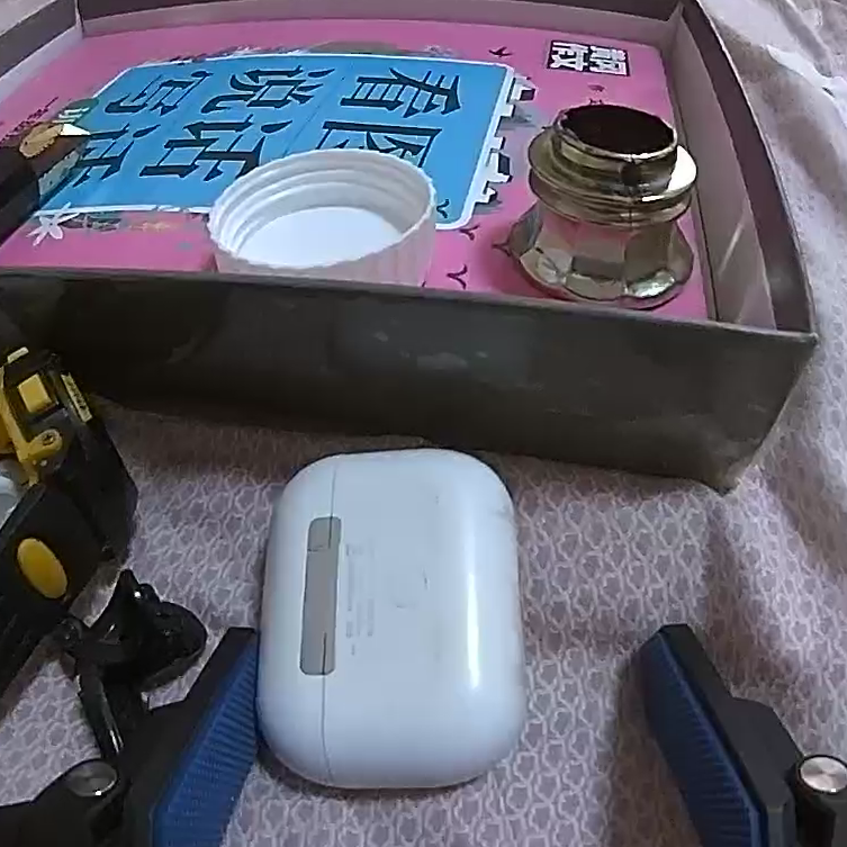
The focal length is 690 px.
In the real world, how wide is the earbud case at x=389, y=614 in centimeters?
4.2 centimeters
